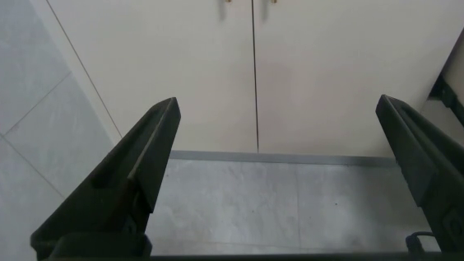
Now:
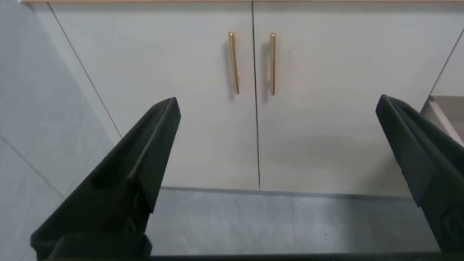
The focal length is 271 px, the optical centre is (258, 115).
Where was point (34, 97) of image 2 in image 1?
out of view
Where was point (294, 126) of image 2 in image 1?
[301, 58]
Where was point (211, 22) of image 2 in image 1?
out of view
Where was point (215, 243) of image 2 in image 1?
[206, 214]
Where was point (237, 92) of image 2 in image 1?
[228, 1]
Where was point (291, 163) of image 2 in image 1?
[296, 114]
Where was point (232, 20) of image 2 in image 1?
out of view
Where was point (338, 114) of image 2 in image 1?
[356, 38]
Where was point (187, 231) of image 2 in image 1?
[173, 201]
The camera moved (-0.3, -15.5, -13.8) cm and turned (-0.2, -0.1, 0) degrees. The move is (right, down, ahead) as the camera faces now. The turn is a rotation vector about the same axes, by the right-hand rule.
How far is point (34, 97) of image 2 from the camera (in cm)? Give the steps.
In image 1: out of view, so can't triangulate
Depth ≈ 55.8 cm
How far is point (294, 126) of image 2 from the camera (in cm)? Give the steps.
In image 1: (301, 58)
Lens distortion: small
Corrected for the turn = (301, 58) rotated by (0.2, 0.1, 0) degrees = (302, 57)
Shift in y = 57 − 126 = -69 px
Pixels from centre = 57 − 115 = -58 px
Depth = (focal length × move down − pixels from centre × move ahead) / shift = (271 × (-15.5) − (-58) × (-13.8)) / (-69) = (-4200.5 − 800.4) / (-69) = -5000.9 / (-69) = 72.5 cm
